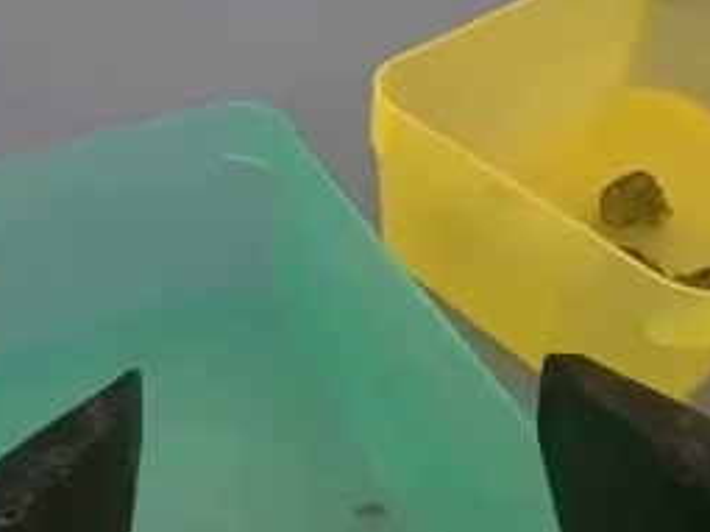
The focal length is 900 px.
Operator: The green bin at (176, 291) — depth? Round it.
Robot: Its depth is about 29 centimeters.
Operator: I need to know: is the spot at pixel (43, 327) over 17 centimeters from the camera?
Robot: yes
Operator: Using depth, how far is the spot at pixel (427, 213) from the green bin at (176, 291)? Round it.
Robot: 8 centimeters or so.
Operator: Find the distance between the spot at pixel (355, 466) and the camera. Round it.
Robot: Around 26 centimeters.
Operator: Distance from the spot at pixel (90, 346) to the spot at pixel (471, 235)? Round it.
Robot: 12 centimeters
Operator: Pick the farther one: the spot at pixel (619, 525) or the spot at pixel (427, 213).
Robot: The more distant is the spot at pixel (427, 213).
